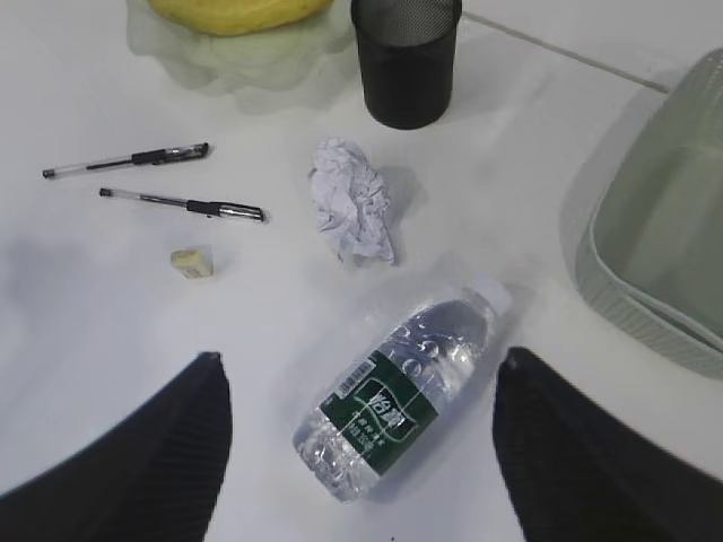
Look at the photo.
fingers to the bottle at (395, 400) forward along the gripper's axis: 7.0 inches
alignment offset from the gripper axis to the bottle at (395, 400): 1.1 inches right, 6.2 inches down
